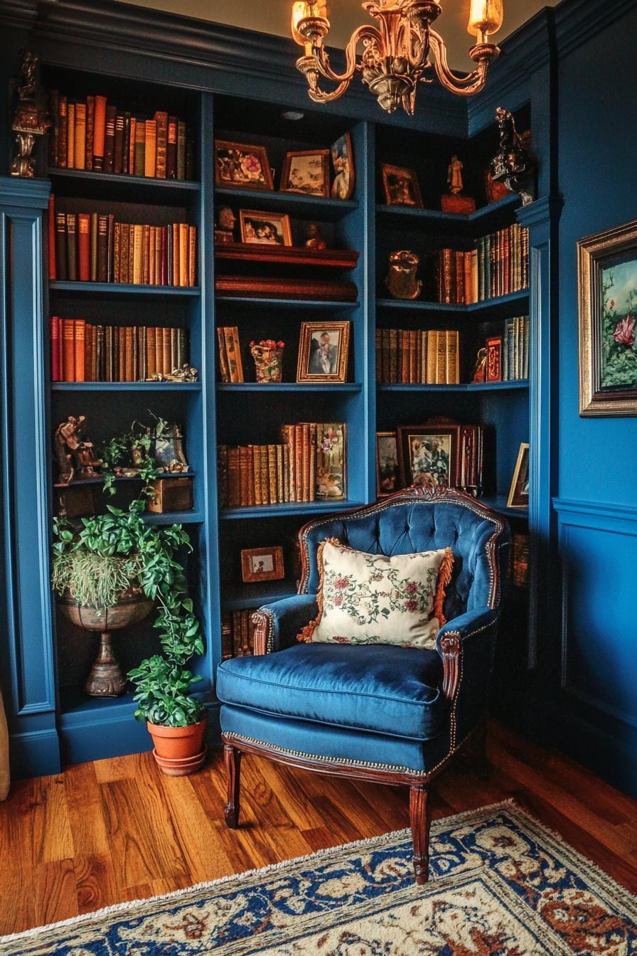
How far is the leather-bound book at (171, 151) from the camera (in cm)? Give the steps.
Opposite edges: (173, 117), (171, 179)
True size ≈ 23.9 cm
Size in the image = √((173 − 171)² + (179 − 117)²) = 62 px
Focal length ≈ 730 px
Distance from the camera = focal length × true size ÷ size in the image = 730 × 23.9 ÷ 62 = 281.4 cm
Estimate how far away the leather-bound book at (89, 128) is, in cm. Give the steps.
Opposite edges: (90, 95), (88, 170)
True size ≈ 27.6 cm
Size in the image = √((90 − 88)² + (170 − 95)²) = 75 px
Distance from the camera = focal length × true size ÷ size in the image = 730 × 27.6 ÷ 75 = 268.6 cm
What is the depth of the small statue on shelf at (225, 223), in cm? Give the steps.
Opposite edges: (227, 206), (223, 245)
True size ≈ 15.9 cm
Size in the image = √((227 − 223)² + (245 − 206)²) = 39 px
Distance from the camera = focal length × true size ÷ size in the image = 730 × 15.9 ÷ 39 = 297.6 cm
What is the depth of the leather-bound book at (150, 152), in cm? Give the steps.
Opposite edges: (151, 119), (149, 177)
True size ≈ 22.1 cm
Size in the image = √((151 − 149)² + (177 − 119)²) = 58 px
Distance from the camera = focal length × true size ÷ size in the image = 730 × 22.1 ÷ 58 = 278.2 cm
